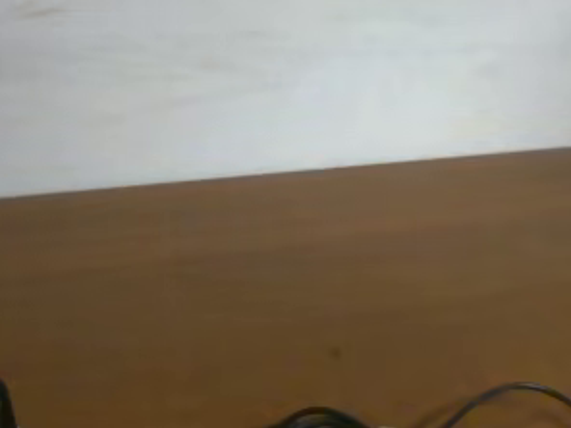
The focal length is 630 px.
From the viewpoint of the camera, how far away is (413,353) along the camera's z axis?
1.318 feet

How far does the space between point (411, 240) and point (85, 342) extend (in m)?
0.273

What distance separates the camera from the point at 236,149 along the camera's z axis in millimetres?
648

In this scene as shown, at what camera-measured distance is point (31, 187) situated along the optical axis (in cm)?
61.6

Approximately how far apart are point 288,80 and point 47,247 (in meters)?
0.275

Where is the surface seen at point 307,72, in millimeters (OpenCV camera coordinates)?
(23, -143, 628)

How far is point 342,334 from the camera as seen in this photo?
1.381ft

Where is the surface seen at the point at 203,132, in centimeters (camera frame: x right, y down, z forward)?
(-8.1, -8.2, 63.1)

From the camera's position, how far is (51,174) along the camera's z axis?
24.17 inches

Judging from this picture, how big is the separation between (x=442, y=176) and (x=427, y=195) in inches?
2.07

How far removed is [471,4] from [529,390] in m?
0.424

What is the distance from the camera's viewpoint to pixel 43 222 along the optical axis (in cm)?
56.3

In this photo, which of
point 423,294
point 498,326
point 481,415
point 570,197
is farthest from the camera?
point 570,197

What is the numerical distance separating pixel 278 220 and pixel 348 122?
0.520ft

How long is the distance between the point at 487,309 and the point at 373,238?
0.415 ft

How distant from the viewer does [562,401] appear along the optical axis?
0.358 meters

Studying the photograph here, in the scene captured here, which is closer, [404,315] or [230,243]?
[404,315]

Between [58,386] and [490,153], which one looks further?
[490,153]

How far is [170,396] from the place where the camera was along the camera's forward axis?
0.371 meters

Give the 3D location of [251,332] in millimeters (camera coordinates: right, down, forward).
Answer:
(-22, 79, 424)

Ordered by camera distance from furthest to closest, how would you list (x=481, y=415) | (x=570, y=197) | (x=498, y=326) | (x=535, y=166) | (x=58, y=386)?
(x=535, y=166) → (x=570, y=197) → (x=498, y=326) → (x=58, y=386) → (x=481, y=415)

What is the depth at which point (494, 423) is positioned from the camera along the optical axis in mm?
348

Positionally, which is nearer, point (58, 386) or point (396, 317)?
point (58, 386)
